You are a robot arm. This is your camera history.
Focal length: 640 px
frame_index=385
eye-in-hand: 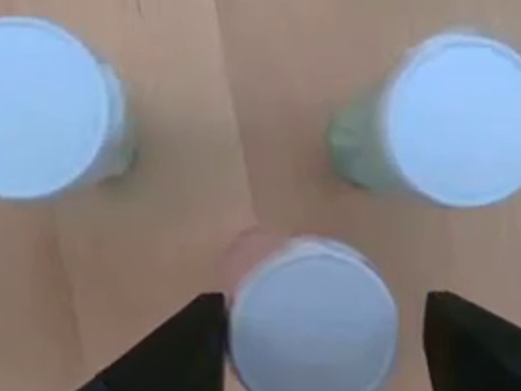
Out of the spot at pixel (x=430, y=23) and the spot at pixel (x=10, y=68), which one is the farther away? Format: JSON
{"value": "spot at pixel (x=430, y=23)"}

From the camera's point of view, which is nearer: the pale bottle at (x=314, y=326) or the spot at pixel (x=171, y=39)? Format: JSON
{"value": "pale bottle at (x=314, y=326)"}

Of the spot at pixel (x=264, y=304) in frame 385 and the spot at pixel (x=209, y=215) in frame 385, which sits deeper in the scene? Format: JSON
{"value": "spot at pixel (x=209, y=215) in frame 385"}

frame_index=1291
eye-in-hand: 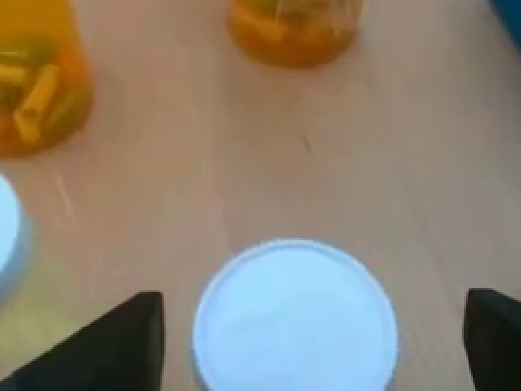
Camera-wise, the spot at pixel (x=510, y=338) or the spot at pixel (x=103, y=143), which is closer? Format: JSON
{"value": "spot at pixel (x=510, y=338)"}

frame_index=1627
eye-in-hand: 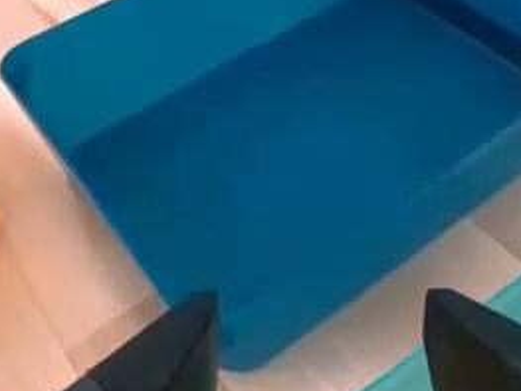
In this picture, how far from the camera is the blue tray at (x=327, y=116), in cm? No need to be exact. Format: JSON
{"value_cm": 36}

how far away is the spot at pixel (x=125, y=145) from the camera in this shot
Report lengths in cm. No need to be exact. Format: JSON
{"value_cm": 36}

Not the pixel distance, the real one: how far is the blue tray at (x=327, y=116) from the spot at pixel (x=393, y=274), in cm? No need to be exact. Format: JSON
{"value_cm": 10}

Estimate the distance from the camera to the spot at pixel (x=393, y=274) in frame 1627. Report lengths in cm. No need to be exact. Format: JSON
{"value_cm": 29}

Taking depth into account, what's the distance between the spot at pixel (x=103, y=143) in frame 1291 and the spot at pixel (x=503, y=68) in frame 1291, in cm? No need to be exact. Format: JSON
{"value_cm": 11}

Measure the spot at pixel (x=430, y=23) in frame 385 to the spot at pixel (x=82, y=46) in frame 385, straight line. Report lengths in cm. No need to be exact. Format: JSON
{"value_cm": 10}

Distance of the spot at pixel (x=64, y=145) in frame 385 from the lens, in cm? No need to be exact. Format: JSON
{"value_cm": 9}

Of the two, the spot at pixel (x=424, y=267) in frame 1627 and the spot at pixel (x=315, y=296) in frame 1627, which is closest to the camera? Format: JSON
{"value": "spot at pixel (x=315, y=296) in frame 1627"}

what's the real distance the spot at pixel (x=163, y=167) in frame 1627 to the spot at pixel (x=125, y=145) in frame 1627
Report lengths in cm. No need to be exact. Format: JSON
{"value_cm": 3}

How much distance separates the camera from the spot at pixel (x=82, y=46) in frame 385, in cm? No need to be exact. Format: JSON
{"value_cm": 9}

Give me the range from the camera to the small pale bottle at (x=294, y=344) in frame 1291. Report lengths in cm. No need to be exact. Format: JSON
{"value_cm": 8}

